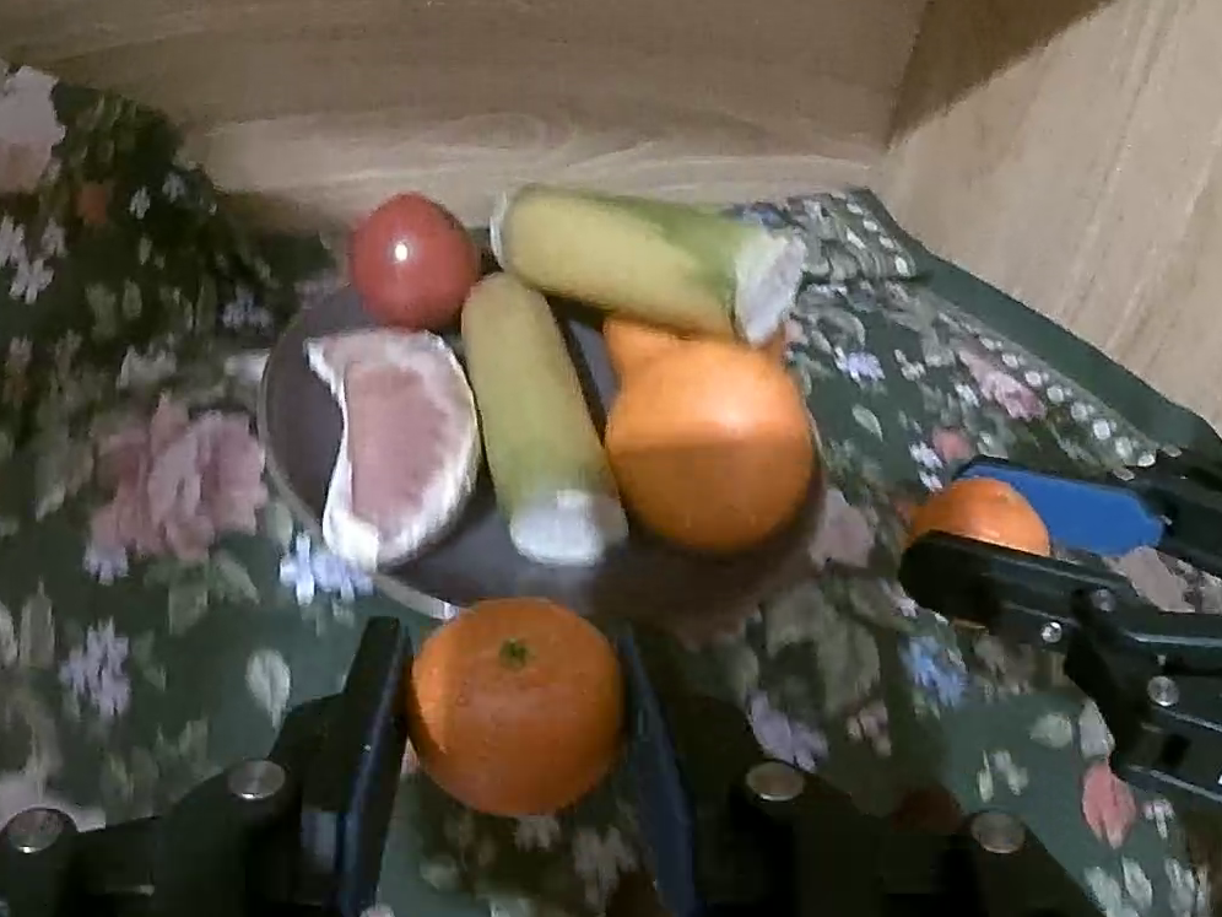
Q: If the photo were rotated a quarter turn clockwise, would the peeled pomelo wedge end up nearer the top or bottom?
a: top
b: bottom
A: a
Q: If you crop this photo a little at a time from the bottom edge, which of the mandarin seen at column 515, row 707 or the peeled pomelo wedge gets cut off first?
a: the peeled pomelo wedge
b: the mandarin
A: b
Q: Suppose two grippers wait at opposite side edges of the image. Which one, left or right, has the longer reach to the peeled pomelo wedge?
a: left
b: right
A: b
Q: Which way should the red tomato seen at column 409, row 259 slide to get farther from the centre of the photo, right or left?
a: left
b: right
A: a
Q: Ranking the objects by how close they appear to the image's bottom edge, closest first, does the mandarin seen at column 515, row 707 rank above the red tomato seen at column 409, row 259?
a: no
b: yes
A: b
Q: Moving at the same steady speed straight from the camera, which could the gripper reach last, the mandarin seen at column 515, row 707 or the red tomato seen at column 409, row 259?
a: the red tomato
b: the mandarin
A: a
